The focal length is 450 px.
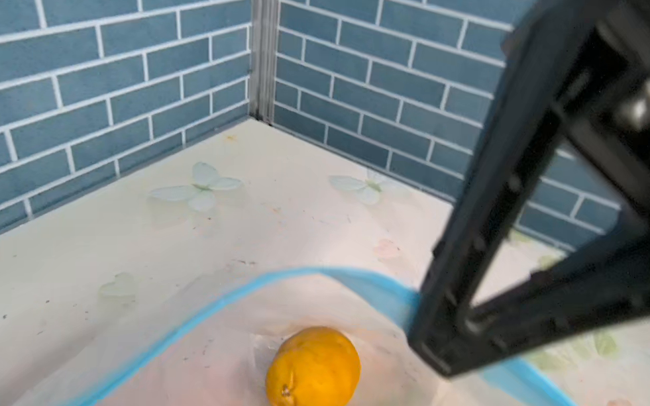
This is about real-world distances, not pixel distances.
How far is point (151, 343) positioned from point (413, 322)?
0.333m

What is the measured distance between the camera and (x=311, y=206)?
0.583 m

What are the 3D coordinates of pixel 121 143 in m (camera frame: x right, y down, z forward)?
(-0.279, -0.073, 0.605)

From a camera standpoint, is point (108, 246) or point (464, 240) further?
point (108, 246)

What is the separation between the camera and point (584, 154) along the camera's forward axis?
10.4 centimetres

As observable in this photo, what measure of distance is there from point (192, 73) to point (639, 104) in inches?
26.32

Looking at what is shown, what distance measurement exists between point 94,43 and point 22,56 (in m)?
0.083

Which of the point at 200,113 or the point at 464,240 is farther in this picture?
the point at 200,113

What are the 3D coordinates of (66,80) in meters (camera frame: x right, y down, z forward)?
(-0.296, -0.129, 0.508)

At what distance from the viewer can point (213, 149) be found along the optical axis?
667 millimetres

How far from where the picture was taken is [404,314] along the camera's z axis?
11.6 centimetres

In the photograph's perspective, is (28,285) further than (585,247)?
Yes

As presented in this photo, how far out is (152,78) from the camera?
0.615 meters

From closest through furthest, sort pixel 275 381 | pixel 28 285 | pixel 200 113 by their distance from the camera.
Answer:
pixel 275 381, pixel 28 285, pixel 200 113

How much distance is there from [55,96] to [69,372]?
11.92 inches

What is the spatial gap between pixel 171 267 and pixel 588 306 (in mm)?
425

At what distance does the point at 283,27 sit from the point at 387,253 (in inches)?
17.02

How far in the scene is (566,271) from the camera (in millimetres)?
114

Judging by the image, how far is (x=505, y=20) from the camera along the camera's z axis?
0.588 meters

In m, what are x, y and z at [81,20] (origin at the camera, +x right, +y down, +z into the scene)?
(-0.273, -0.188, 0.500)

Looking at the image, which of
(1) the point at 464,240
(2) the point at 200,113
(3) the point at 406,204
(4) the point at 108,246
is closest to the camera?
(1) the point at 464,240

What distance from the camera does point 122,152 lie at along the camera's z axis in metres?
0.614

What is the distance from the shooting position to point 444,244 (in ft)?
0.363
